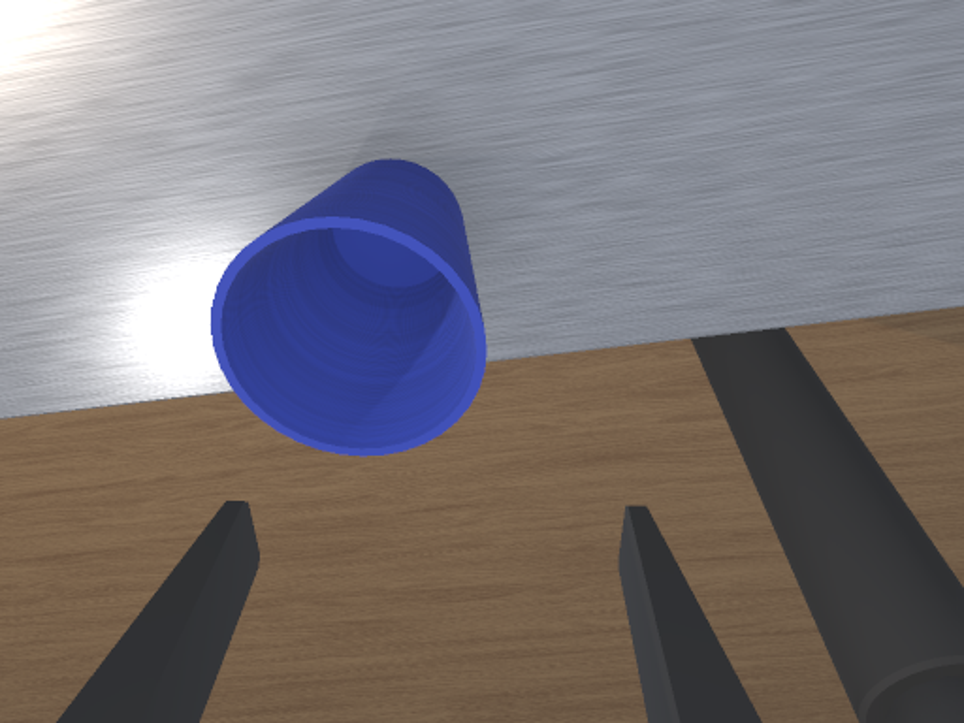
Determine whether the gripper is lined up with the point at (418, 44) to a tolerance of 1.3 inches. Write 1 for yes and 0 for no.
0

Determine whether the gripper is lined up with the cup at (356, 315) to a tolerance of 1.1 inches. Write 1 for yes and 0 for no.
0

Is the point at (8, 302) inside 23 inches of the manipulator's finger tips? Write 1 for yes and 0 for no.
1

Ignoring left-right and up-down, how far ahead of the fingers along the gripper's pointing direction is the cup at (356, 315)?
To be level with the cup at (356, 315), the gripper must still advance 145 millimetres.

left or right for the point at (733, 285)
From the hand's current position, the point at (733, 285) is to the right.

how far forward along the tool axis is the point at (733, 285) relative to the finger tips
Moving straight along its axis, the tool tip reaches the level of the point at (733, 285) after 171 millimetres.

